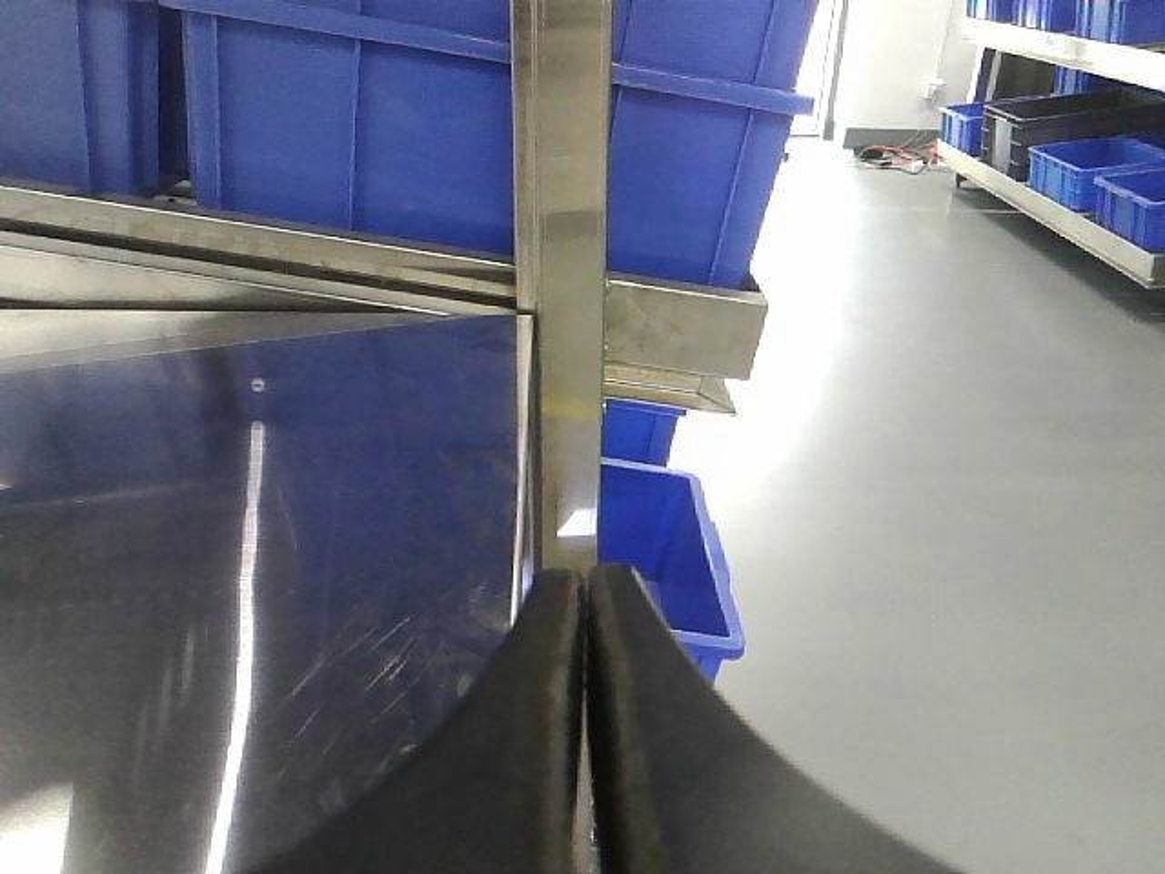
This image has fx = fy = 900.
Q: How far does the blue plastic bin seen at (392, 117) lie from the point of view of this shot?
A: Around 0.673 m
